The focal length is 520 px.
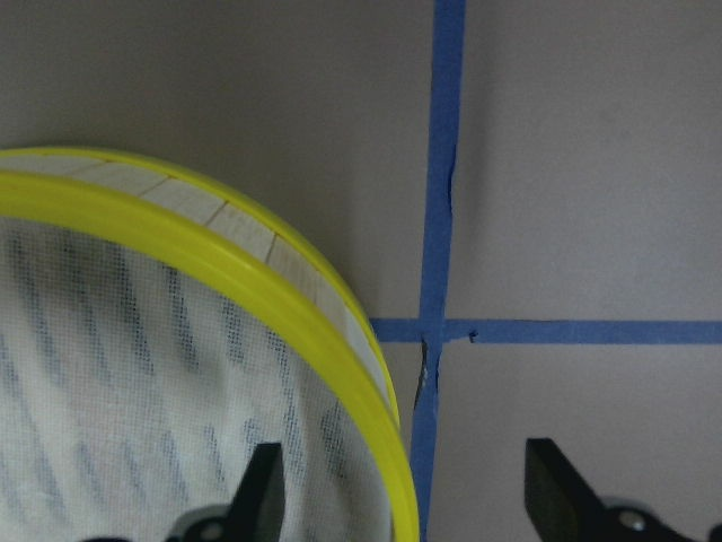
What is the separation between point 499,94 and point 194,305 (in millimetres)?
121

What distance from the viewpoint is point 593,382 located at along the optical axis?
0.204 metres

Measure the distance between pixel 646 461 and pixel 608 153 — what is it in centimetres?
13.2

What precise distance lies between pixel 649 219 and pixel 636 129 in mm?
33

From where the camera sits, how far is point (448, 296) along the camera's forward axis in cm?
18.9

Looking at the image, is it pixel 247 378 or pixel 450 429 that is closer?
pixel 247 378

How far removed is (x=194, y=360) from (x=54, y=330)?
46mm

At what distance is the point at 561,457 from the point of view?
13.6 centimetres

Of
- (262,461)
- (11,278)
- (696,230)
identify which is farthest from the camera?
(696,230)

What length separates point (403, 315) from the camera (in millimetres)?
190

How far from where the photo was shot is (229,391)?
18.4cm

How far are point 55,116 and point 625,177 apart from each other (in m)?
0.187

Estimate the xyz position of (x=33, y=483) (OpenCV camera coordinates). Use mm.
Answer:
(-123, 79, 190)

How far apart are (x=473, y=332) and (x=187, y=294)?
0.336 ft

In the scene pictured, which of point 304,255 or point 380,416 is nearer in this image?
point 380,416

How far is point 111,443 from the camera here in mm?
187

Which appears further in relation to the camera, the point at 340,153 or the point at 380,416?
the point at 340,153

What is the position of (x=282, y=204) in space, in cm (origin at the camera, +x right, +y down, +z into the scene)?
(-2.8, -2.1, 17.4)

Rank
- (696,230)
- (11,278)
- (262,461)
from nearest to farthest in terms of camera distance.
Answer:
(262,461) < (11,278) < (696,230)

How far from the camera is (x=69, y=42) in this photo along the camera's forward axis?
154mm

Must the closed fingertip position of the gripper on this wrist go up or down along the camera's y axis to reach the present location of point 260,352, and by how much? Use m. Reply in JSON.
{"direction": "up", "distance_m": 0.031}

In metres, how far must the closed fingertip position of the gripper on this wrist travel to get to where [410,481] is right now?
0.007

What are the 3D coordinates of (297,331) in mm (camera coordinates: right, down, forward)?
(-18, 16, 133)

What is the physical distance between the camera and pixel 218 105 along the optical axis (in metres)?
0.163

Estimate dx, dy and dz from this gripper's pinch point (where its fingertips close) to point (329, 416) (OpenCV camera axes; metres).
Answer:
(-0.024, -0.006, 0.029)

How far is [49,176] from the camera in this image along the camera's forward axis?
12.1 cm

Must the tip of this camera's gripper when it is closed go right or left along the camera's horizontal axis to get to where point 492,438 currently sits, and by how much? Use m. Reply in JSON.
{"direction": "right", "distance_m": 0.039}
